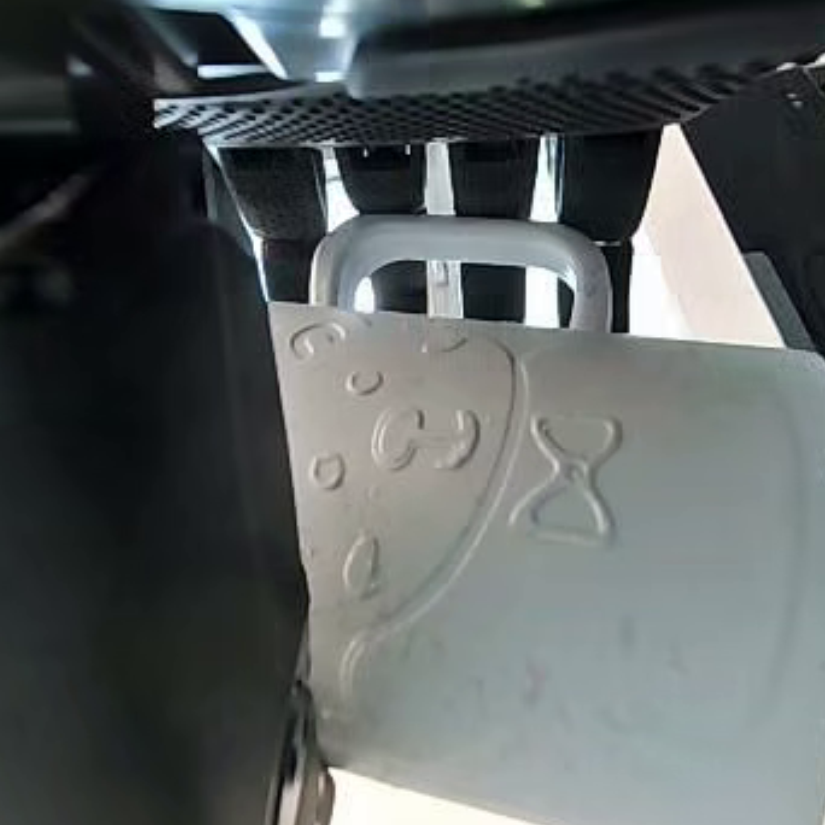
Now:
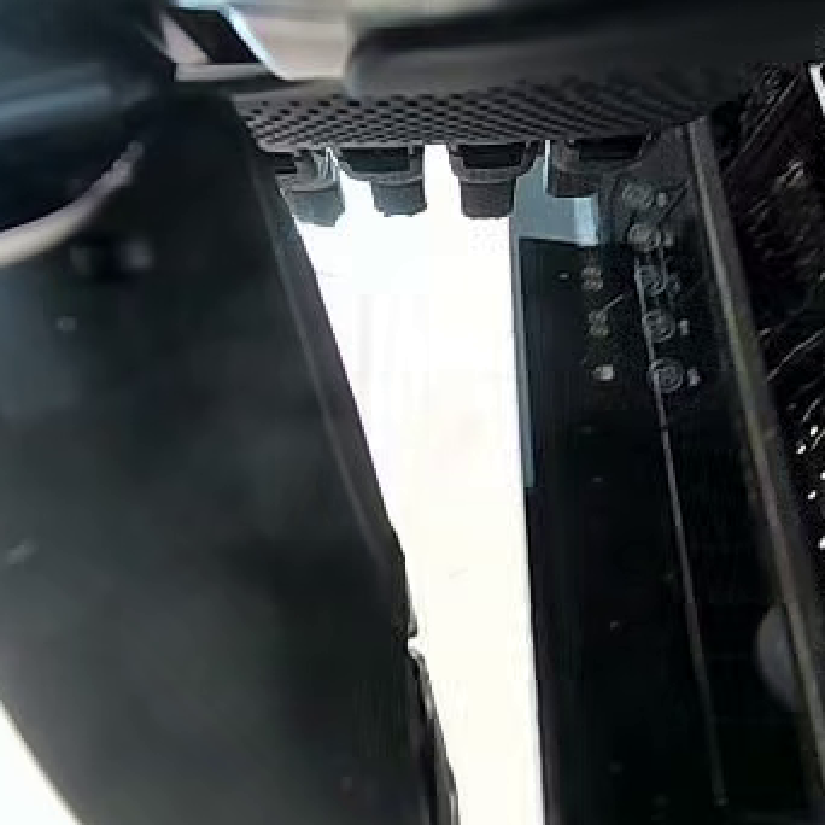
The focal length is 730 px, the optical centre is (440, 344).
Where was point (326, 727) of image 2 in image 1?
on the gripper
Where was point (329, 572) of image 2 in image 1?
on the gripper
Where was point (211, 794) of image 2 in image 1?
on the gripper
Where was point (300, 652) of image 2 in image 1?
on the gripper
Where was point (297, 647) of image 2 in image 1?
on the gripper
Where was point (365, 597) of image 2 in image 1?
on the gripper
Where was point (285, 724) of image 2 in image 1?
on the gripper
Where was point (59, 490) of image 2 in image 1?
on the gripper
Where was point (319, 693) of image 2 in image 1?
on the gripper
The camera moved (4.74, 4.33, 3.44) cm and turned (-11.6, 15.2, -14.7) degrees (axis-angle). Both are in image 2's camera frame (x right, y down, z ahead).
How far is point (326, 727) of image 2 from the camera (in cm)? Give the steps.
Same point in image 1: it moves with the camera, so can't triangulate
Depth by eye: about 6.4 cm
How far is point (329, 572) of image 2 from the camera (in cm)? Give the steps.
Same point in image 1: it moves with the camera, so can't triangulate
Depth by eye: about 6.2 cm
